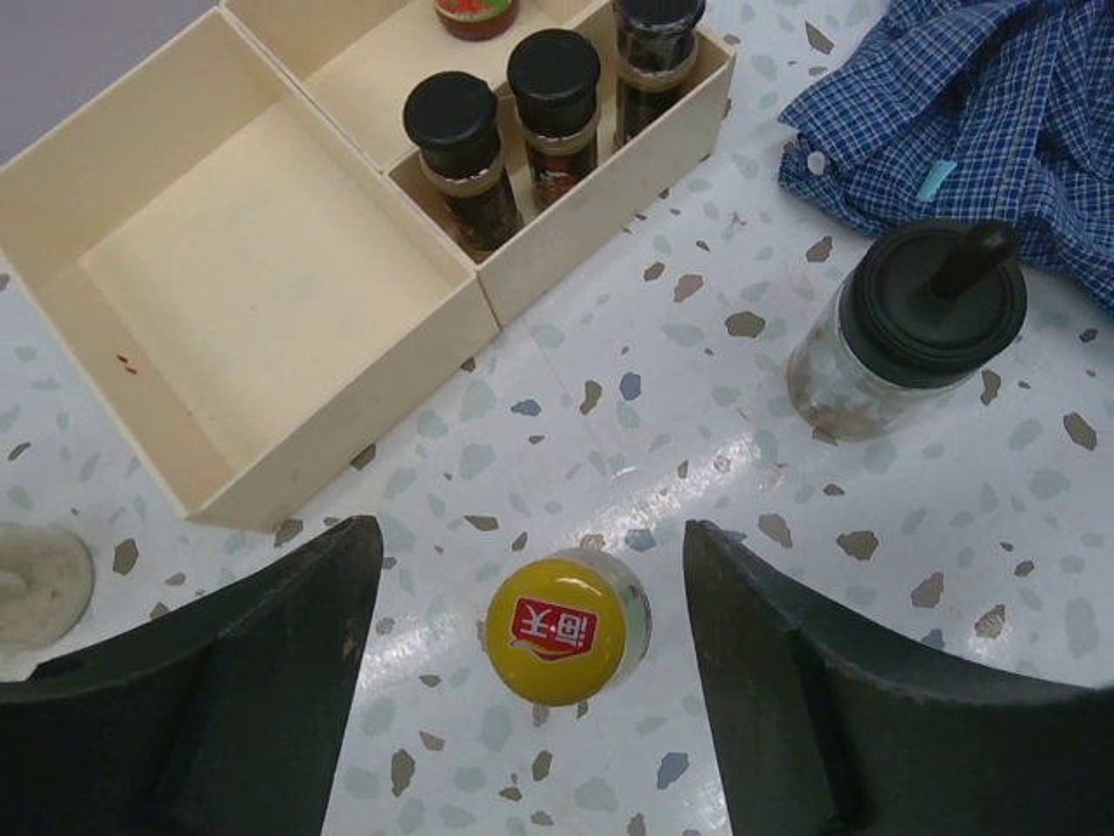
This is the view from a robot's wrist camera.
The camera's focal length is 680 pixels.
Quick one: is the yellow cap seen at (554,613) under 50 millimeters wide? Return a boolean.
True
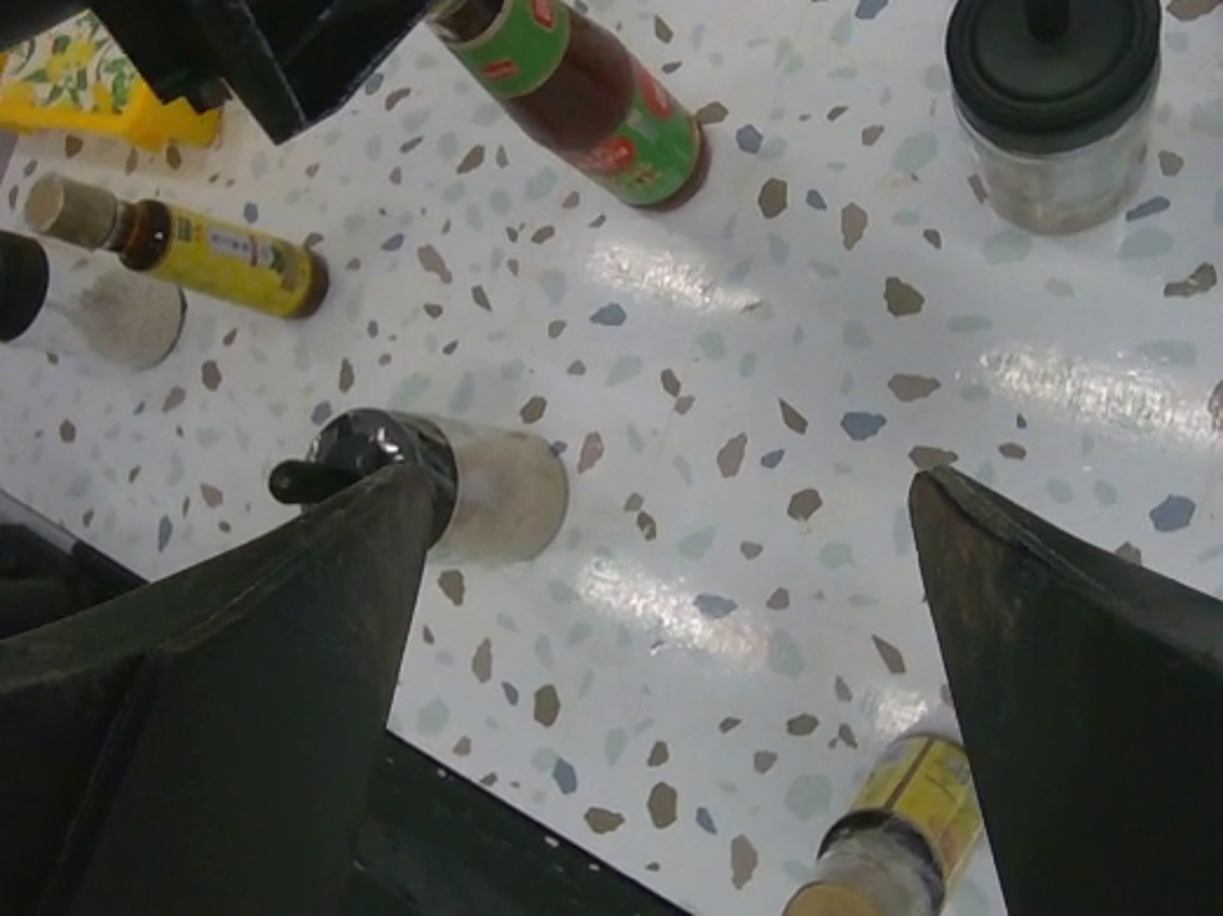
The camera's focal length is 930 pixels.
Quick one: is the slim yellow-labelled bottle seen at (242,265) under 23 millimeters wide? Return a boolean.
False
